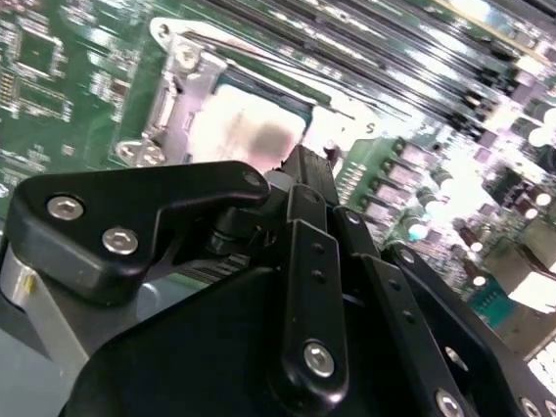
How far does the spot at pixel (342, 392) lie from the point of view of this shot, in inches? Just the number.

2.4

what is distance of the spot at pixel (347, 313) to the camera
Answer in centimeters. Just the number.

8.9

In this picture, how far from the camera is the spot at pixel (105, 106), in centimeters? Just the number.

16.5

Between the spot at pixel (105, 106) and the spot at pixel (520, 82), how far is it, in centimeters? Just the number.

16.6

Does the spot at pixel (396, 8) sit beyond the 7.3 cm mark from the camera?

yes

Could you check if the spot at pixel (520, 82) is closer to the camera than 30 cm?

yes

